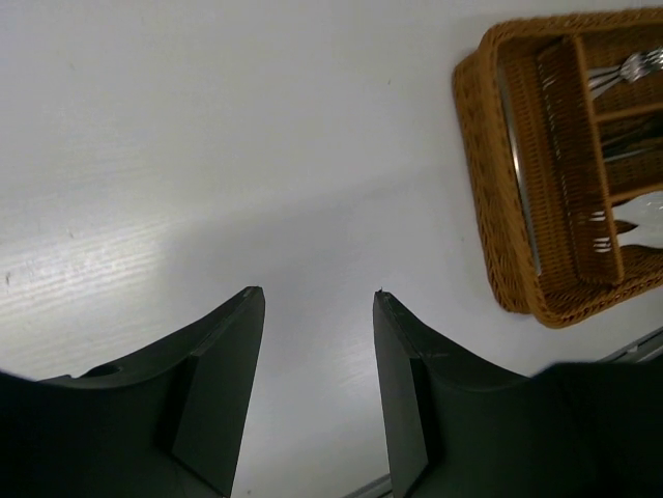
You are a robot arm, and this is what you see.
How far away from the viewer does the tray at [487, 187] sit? 15.7 inches
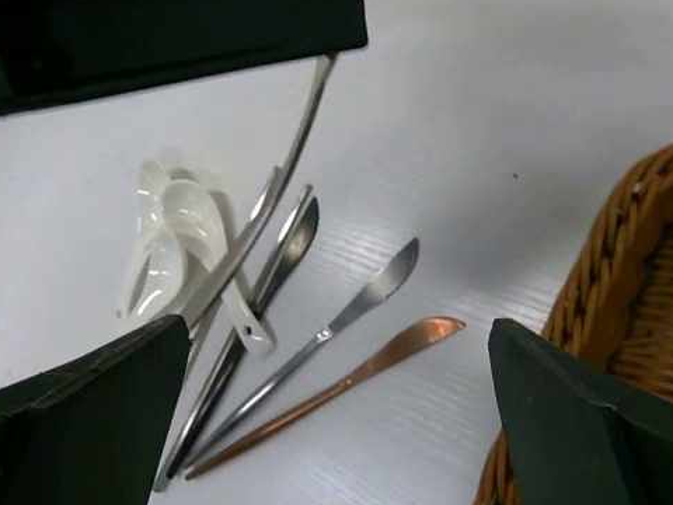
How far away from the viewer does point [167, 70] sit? 5.0 inches
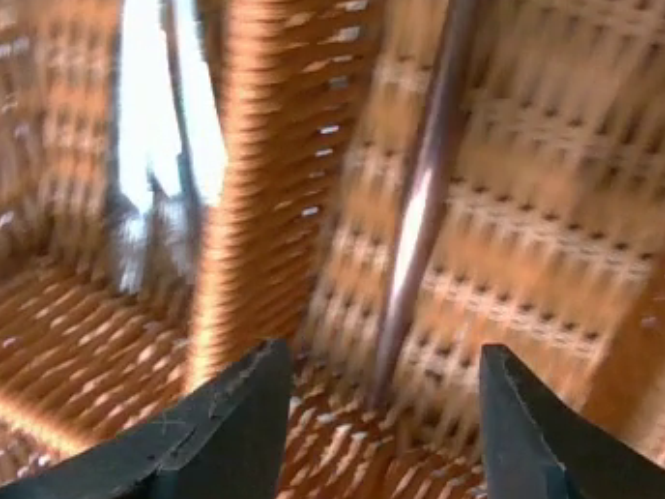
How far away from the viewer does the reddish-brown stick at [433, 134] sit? 6.8 inches
